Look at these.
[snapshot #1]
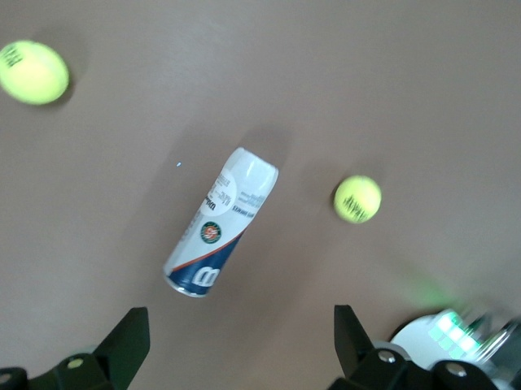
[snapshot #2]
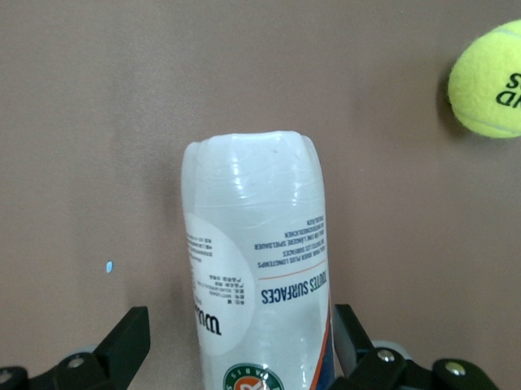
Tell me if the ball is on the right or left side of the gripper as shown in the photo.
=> Right.
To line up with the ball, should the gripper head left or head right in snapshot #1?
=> Left.
